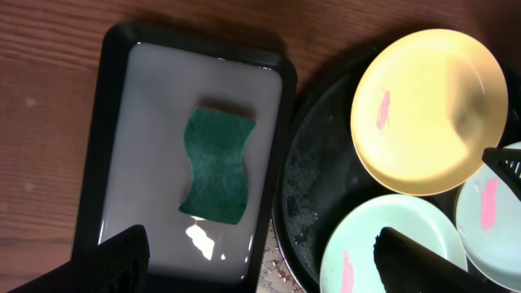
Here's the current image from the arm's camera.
Input: Would pushing the green sponge toward the gripper mean moving it rightward in the camera's view?
(A) no (B) yes
Output: B
Input: Scanning the camera image from right to left, does the green sponge show up earlier than the gripper?
(A) yes (B) no
Output: B
